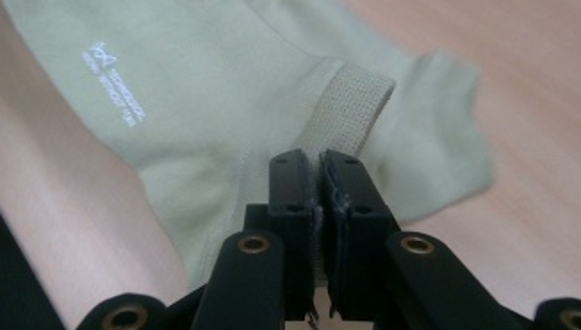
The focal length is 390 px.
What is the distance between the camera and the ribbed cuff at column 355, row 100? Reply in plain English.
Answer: Somewhere near 11.3 cm.
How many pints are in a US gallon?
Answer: There are 8 US pints in a US gallon.
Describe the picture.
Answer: A black gripper is positioned over a pale green fabric item with a ribbed band and small white printing, lying on a pinkish wood-look surface.
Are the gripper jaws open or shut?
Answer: Nearly shut
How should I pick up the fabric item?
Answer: Pinch a raised fold or edge of the fabric and lift it gently so it doesn't slip or stretch.
